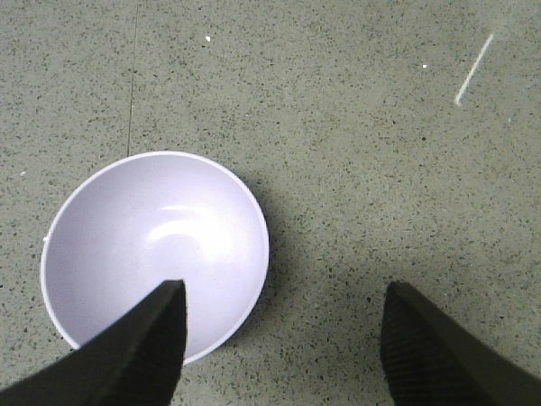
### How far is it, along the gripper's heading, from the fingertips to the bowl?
7.2 in

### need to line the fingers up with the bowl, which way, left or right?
Left

